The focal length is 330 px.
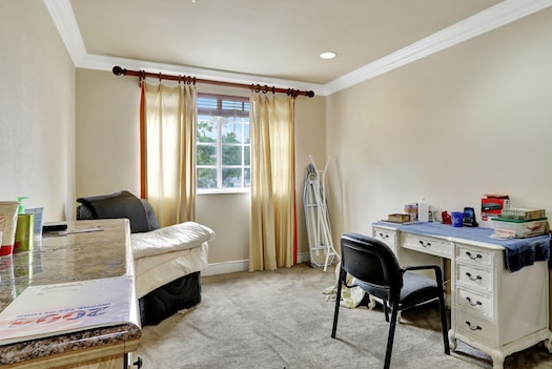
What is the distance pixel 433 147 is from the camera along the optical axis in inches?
115

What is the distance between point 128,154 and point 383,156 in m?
2.75

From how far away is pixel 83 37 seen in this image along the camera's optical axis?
9.80ft

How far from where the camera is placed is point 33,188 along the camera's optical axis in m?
1.96

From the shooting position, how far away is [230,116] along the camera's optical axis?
163 inches

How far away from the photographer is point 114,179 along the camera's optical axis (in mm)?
3575

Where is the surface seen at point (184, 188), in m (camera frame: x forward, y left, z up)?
(3.75, 1.01, -0.04)

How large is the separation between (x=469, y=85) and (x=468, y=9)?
571 mm

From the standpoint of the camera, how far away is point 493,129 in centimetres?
240

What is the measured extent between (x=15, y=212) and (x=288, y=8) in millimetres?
2081

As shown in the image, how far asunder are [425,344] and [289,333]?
0.96 m

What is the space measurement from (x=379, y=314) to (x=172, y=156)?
265 cm

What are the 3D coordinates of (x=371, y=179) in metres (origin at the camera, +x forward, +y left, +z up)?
(3.71, -1.10, 0.06)

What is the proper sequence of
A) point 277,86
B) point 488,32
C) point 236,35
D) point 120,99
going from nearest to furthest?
point 488,32 → point 236,35 → point 120,99 → point 277,86

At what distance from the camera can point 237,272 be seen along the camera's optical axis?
407cm

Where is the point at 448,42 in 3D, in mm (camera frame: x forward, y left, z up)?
(2714, -1491, 1226)

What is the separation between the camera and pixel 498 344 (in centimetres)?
188

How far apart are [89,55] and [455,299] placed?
153 inches

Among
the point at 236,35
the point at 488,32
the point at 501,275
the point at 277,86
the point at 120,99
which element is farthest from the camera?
the point at 277,86

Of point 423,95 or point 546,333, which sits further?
point 423,95

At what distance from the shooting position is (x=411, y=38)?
2842 millimetres

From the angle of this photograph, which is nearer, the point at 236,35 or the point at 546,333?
the point at 546,333

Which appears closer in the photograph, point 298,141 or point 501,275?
point 501,275
